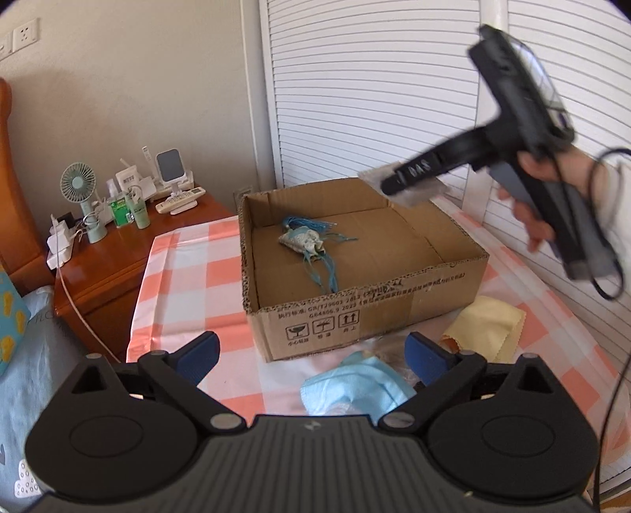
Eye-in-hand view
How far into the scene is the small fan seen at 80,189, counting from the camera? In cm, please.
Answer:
54.8 cm
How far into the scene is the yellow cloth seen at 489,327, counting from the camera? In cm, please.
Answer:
27.8 cm
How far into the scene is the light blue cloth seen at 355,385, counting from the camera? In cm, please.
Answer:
18.2 cm
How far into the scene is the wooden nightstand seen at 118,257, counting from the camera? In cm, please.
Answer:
55.0 cm
